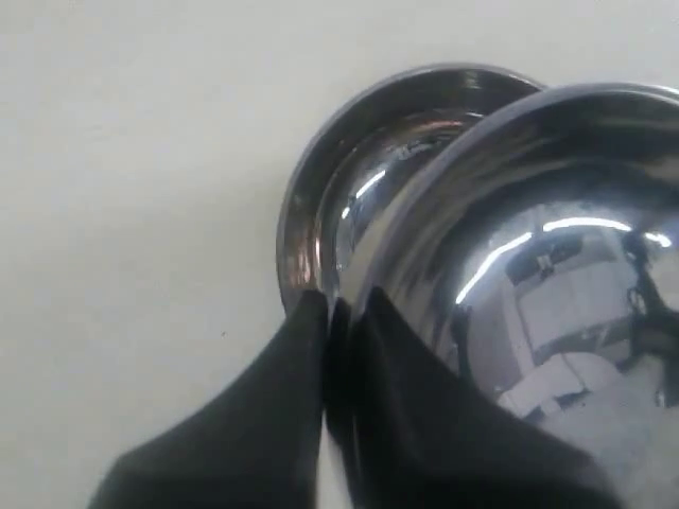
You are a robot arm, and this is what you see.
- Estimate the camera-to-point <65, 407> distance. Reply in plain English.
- 9.4 inches or so.
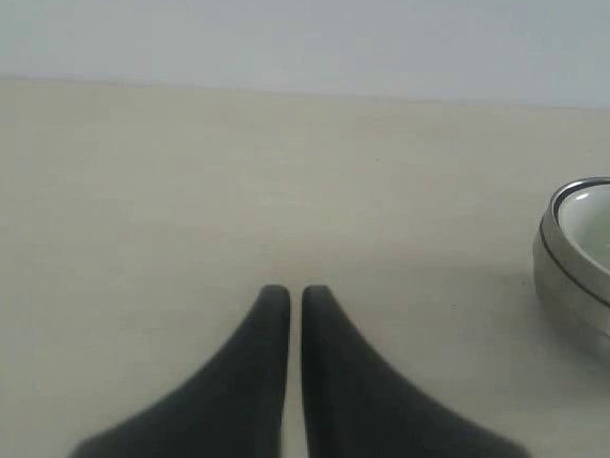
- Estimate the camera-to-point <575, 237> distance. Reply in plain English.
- 14.0 inches or so.
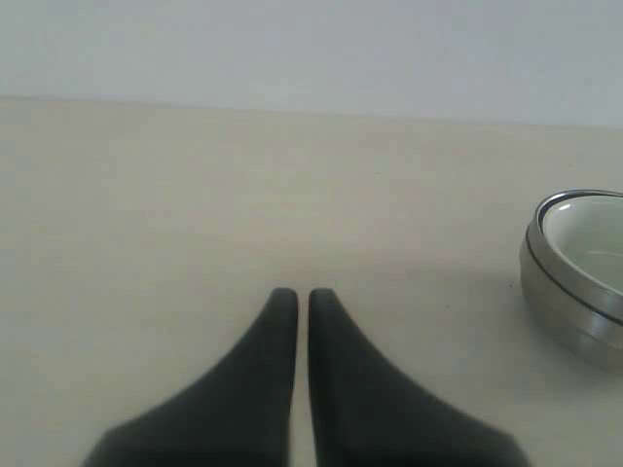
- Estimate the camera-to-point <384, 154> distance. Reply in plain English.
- 23.2 inches or so.
